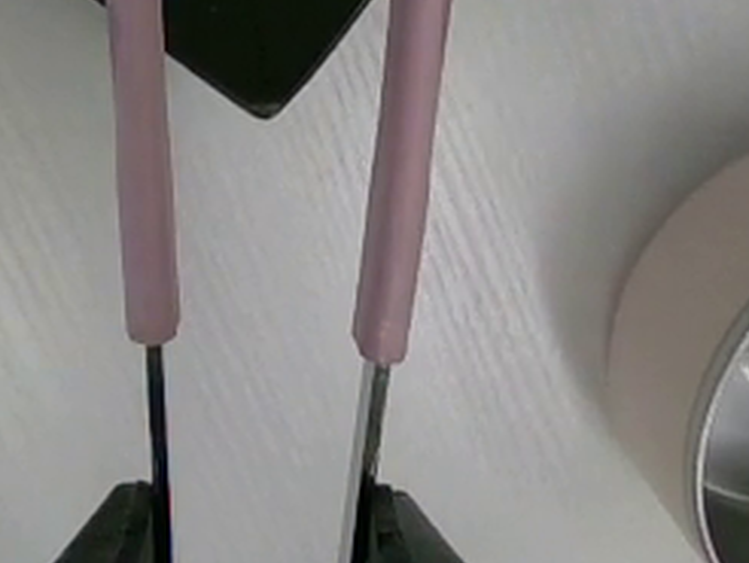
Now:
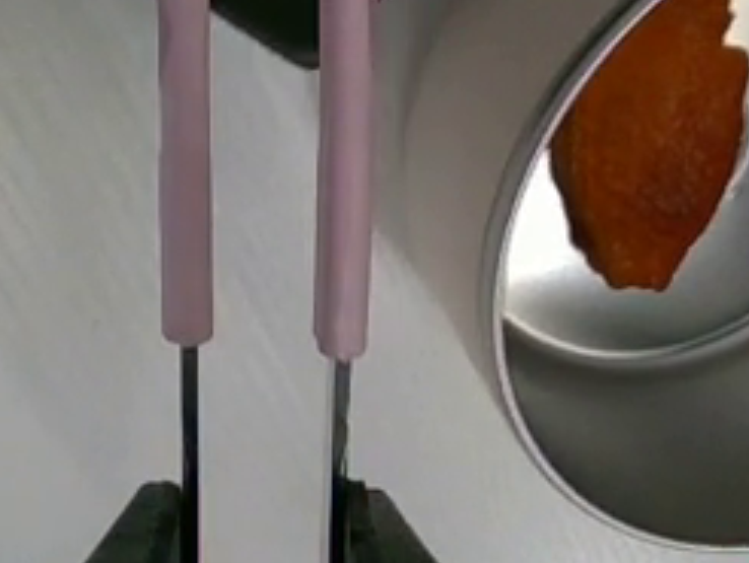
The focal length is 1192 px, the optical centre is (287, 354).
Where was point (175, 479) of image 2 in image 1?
[147, 478]
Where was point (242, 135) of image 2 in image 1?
[214, 182]
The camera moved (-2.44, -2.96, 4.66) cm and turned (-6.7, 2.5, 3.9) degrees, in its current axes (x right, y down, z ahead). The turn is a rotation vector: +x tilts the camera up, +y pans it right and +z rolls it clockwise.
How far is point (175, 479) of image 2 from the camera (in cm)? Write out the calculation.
Match in image 1: (147, 478)
Lens distortion: small
With the camera's turn undone = (147, 478) rotated by (6.7, -2.5, -3.9) degrees = (99, 350)
Disparity in y = 350 - 479 = -129 px
Pixels from centre = 350 - 354 = -4 px
Depth = (focal length * move down - pixels from centre * move ahead) / disparity = (1192 * (-2.96) - (-4) * 4.66) / (-129) = (-3528.32 - (-18.64)) / (-129) = -3509.68 / (-129) = 27.2 cm
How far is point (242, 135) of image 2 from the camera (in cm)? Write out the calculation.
Match in image 1: (214, 182)
Lens distortion: small
With the camera's turn undone = (214, 182) rotated by (6.7, -2.5, -3.9) degrees = (143, 43)
Disparity in x = 143 - 242 = -99 px
Pixels from centre = 143 - 287 = -144 px
Depth = (focal length * move right - pixels from centre * move ahead) / disparity = (1192 * (-2.44) - (-144) * 4.66) / (-99) = (-2908.48 - (-671.04)) / (-99) = -2237.44 / (-99) = 22.6 cm
